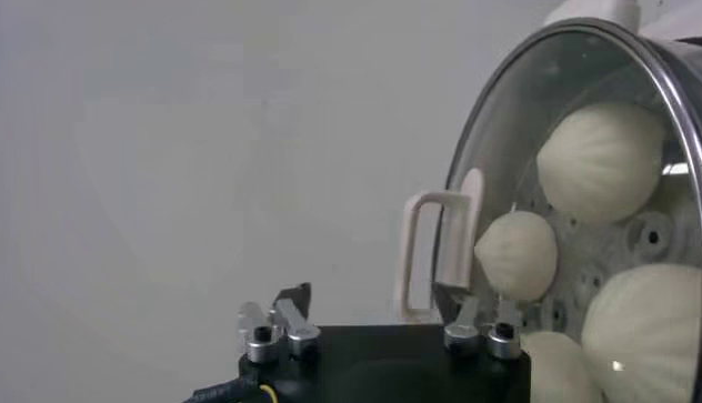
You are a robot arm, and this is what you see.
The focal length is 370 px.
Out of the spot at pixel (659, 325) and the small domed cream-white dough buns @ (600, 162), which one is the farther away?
small domed cream-white dough buns @ (600, 162)
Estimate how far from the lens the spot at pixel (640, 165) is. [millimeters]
201
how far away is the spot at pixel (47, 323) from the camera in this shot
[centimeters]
53.1
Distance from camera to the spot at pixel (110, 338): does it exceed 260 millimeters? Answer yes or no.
Yes
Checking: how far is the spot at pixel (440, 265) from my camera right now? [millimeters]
363
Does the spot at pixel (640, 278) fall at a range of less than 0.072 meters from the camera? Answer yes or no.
No
